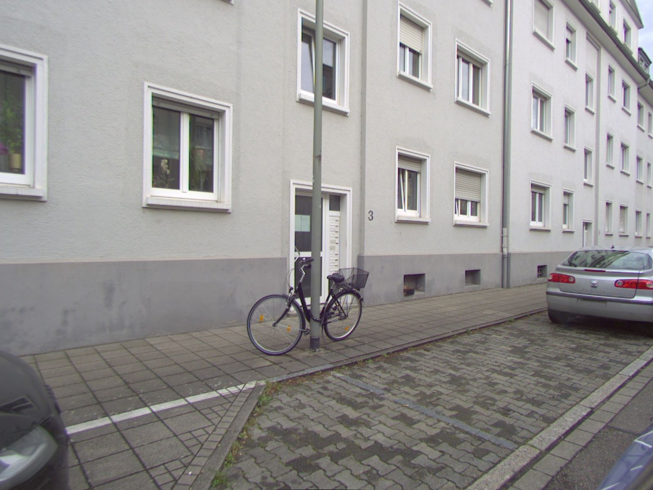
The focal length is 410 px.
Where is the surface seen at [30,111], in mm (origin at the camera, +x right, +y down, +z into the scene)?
(-3477, -1506, 4702)

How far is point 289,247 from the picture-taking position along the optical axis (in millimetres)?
7195

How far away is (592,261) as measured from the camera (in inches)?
269

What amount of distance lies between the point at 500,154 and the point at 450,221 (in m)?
3.36

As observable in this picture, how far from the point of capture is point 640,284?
20.6 feet

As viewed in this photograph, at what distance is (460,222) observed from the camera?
10586mm

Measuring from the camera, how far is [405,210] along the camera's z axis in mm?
9475

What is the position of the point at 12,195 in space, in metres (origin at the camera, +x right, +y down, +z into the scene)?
(-3.50, -0.53, 4.47)

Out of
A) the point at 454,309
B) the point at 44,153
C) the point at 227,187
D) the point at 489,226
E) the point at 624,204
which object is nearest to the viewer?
the point at 44,153

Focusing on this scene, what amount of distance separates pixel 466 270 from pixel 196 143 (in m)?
7.60

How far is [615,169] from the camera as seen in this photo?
63.7 feet

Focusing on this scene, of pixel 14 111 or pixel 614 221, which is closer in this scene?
pixel 14 111

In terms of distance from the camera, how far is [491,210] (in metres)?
11.8

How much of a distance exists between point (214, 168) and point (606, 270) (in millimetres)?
6387

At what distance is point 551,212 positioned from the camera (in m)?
14.4

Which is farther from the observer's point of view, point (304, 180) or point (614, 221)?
point (614, 221)

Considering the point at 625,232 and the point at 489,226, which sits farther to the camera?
the point at 625,232

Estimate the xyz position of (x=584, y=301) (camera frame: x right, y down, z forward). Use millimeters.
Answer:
(4279, 897, 6781)

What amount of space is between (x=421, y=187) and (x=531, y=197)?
7.85 m

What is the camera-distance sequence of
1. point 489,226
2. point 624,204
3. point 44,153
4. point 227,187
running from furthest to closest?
1. point 624,204
2. point 489,226
3. point 227,187
4. point 44,153

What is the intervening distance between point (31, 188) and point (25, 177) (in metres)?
0.18

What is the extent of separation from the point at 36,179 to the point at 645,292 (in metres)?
8.52

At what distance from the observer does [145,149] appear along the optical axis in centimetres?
539
